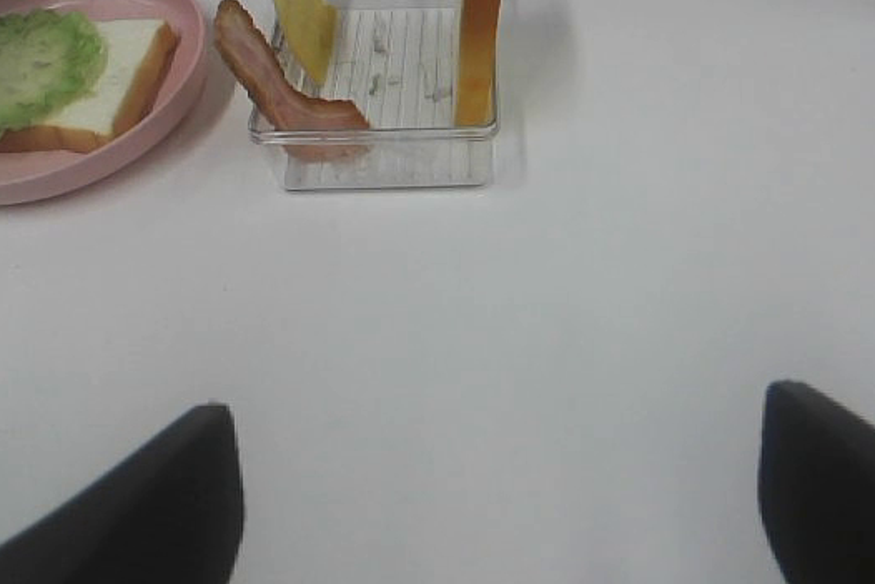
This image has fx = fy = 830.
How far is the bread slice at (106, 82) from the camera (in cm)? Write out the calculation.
True size ~ 11.2 cm
Edges: (40, 150), (165, 23)
Apparent size = sqrt((165 - 40)**2 + (150 - 23)**2) = 178 px
Distance from the camera = focal length * true size / apparent size = 830 * 11.2 / 178 = 52.2 cm
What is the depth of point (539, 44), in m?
0.56
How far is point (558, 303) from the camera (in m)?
0.42
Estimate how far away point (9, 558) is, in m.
0.08
